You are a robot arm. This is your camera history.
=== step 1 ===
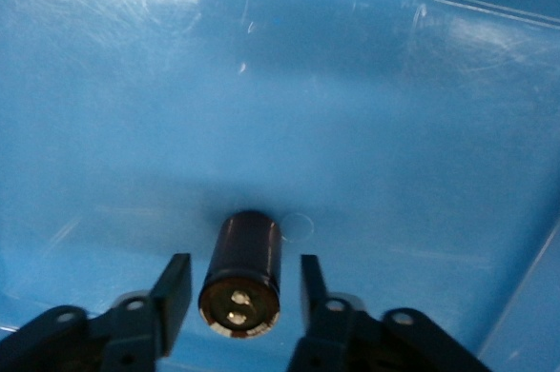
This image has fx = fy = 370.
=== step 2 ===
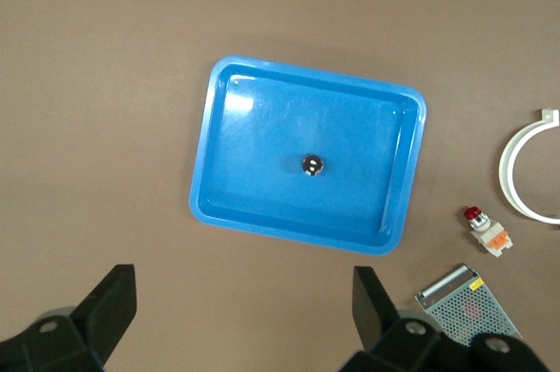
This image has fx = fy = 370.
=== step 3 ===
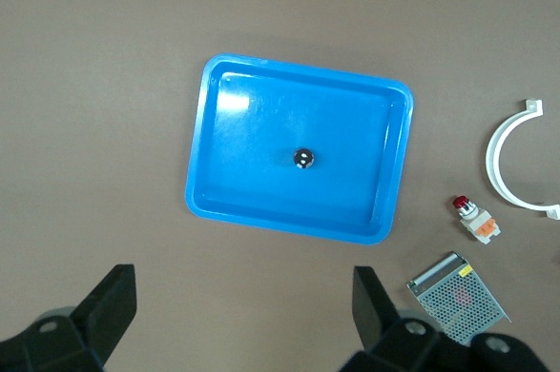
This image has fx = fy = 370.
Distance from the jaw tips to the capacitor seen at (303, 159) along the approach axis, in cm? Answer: About 39.7 centimetres
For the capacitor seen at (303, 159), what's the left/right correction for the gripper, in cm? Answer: Right 6.5 centimetres
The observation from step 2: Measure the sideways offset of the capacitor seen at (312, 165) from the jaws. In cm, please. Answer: Right 7.6 centimetres
